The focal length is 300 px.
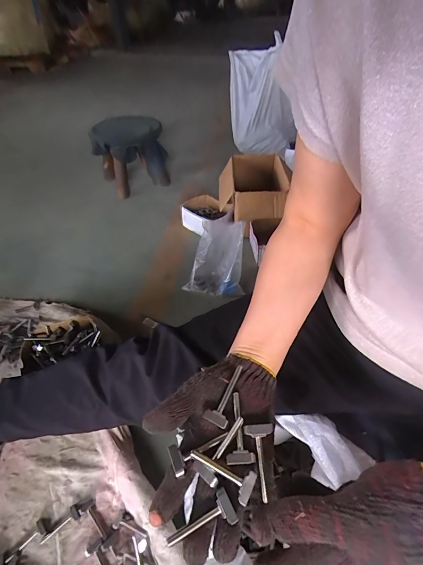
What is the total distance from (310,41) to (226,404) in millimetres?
303

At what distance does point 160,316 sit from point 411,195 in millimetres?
657

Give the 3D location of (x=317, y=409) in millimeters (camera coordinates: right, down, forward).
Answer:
(139, 167, 389)

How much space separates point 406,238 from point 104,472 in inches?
22.88

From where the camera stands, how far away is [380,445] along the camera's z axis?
0.39 m

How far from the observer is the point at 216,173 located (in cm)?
141.2

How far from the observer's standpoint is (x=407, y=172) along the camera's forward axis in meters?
0.17

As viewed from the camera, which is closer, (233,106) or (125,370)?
(125,370)

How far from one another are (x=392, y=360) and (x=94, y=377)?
0.41 m

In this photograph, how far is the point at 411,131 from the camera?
0.550ft

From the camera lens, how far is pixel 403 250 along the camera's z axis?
8.01 inches

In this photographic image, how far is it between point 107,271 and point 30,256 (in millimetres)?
266

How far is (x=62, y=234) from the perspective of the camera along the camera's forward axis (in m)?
0.98

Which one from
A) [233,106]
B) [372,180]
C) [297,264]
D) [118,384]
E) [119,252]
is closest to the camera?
[372,180]

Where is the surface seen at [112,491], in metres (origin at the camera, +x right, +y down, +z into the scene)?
(-0.167, 0.353, 0.503)

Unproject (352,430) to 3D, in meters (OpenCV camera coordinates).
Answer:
(0.195, 0.204, 0.412)

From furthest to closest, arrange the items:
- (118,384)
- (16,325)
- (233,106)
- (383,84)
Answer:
(233,106) > (16,325) > (118,384) > (383,84)

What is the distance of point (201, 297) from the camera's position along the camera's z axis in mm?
802

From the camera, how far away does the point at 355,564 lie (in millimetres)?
206

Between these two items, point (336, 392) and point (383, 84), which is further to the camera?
point (336, 392)

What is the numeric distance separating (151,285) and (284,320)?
1.968ft

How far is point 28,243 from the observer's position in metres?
0.95

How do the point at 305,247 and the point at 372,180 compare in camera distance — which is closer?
the point at 372,180
